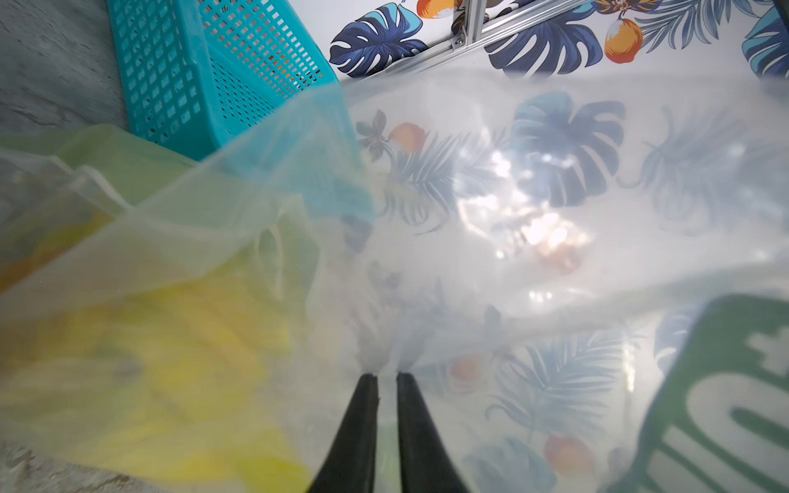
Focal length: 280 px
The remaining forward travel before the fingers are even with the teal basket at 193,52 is 12.3cm.
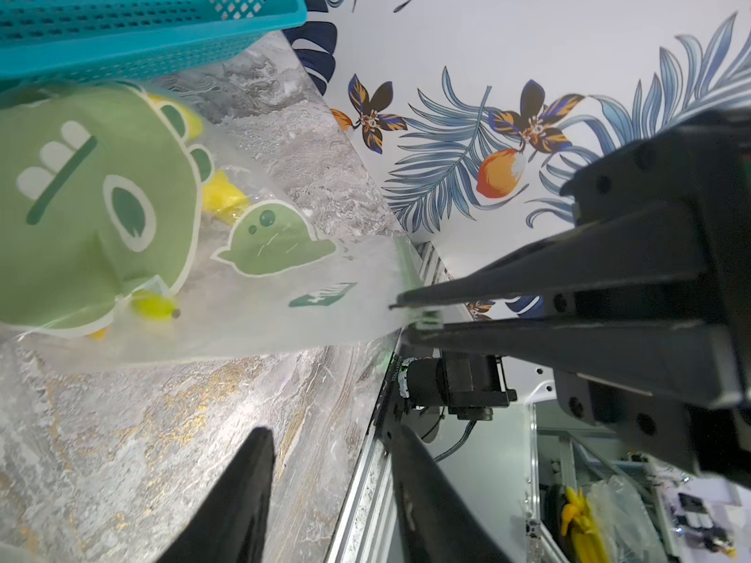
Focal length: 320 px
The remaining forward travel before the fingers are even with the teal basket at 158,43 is 19.5cm.
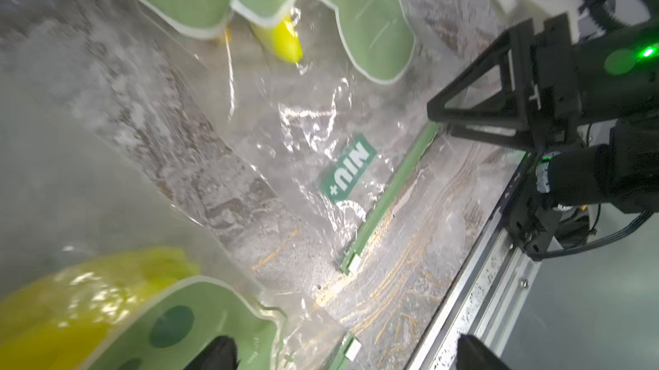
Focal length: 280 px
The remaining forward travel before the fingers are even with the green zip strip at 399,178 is 19.0cm.
